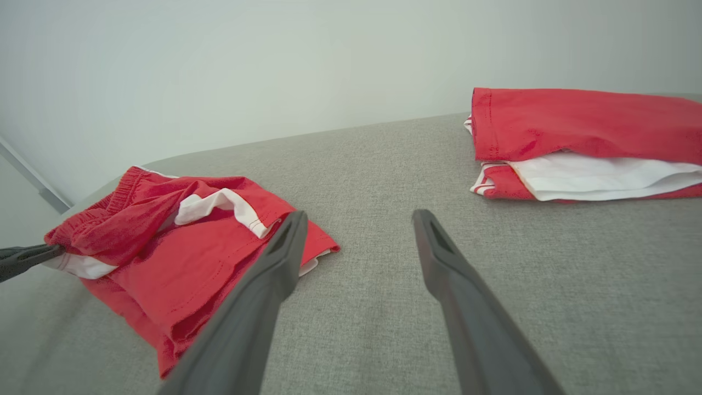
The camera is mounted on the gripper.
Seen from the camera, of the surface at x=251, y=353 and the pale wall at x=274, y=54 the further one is the pale wall at x=274, y=54.
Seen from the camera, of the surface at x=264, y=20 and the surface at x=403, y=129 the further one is the surface at x=264, y=20.
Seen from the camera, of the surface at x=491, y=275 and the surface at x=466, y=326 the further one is the surface at x=491, y=275.
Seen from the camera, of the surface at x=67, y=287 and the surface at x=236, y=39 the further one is the surface at x=236, y=39.
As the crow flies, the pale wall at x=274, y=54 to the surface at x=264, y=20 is 5.7cm.
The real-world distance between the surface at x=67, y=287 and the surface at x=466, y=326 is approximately 37.7cm.
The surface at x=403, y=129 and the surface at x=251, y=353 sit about 33.0cm from each other.
